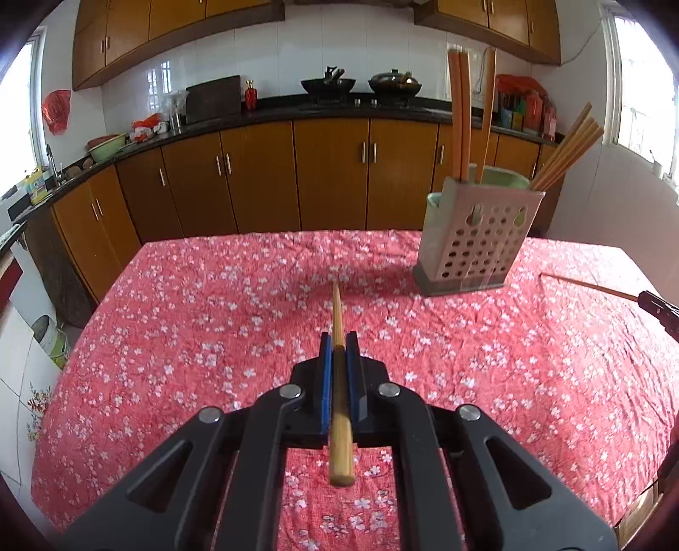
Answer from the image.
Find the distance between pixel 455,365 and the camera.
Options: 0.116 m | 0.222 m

0.222 m

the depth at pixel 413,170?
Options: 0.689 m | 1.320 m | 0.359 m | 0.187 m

1.320 m

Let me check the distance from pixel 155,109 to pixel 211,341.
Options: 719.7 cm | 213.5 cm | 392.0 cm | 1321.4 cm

213.5 cm

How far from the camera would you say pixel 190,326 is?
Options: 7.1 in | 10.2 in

10.2 in

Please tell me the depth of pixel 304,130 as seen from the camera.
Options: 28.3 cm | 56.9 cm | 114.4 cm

114.4 cm

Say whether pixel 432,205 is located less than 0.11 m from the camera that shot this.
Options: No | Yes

No

